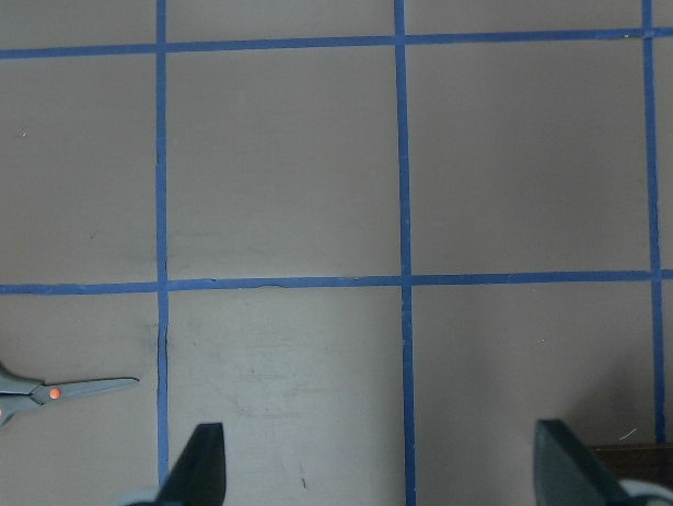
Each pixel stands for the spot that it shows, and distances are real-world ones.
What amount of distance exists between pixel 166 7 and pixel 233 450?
1.471 feet

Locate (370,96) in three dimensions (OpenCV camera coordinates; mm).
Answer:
(34, -155, 502)

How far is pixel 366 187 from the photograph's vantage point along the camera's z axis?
0.500 metres

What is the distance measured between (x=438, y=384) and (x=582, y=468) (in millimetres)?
385

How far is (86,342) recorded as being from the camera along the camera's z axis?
1.655 feet

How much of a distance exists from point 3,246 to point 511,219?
0.507 meters

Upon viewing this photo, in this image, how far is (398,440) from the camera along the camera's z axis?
1.616 feet

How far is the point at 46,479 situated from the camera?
1.647ft

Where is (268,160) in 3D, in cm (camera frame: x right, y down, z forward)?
(-6.8, -9.2, 50.4)

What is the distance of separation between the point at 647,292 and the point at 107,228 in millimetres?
534

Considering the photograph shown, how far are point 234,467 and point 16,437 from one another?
22.0 centimetres

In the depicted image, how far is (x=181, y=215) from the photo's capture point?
50.5 cm

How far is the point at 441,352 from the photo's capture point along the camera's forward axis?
0.493m

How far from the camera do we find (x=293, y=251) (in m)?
0.501

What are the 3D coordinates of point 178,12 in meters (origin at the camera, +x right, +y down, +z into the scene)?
(-0.159, -0.243, 0.510)

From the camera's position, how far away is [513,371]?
49.1 centimetres

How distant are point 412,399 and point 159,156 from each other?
0.347 meters

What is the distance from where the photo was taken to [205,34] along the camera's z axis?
50.9cm
